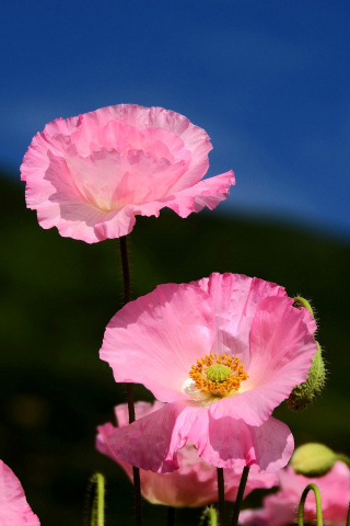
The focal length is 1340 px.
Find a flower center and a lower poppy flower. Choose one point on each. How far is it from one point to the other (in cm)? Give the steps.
Flower center: pixel (218, 374), depth ≈ 42.7 cm
Lower poppy flower: pixel (210, 372), depth ≈ 42.8 cm
Difference across the image ≈ 0.2 cm
Depth difference = 42.8 - 42.7 = 0.1 cm
Distance = √(difference across the image² + depth difference²) = √(0.2² + 0.1²) = 0.2 cm
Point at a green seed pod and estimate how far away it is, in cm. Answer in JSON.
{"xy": [308, 385], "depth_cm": 42.6}
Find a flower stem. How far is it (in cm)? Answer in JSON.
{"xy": [125, 269], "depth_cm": 42.0}
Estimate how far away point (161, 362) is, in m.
0.42
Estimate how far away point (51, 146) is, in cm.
43.4
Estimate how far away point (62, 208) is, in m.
0.42
